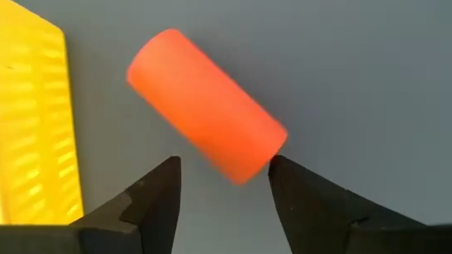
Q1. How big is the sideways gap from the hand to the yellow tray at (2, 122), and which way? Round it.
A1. left by 8 centimetres

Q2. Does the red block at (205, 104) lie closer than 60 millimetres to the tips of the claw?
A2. yep

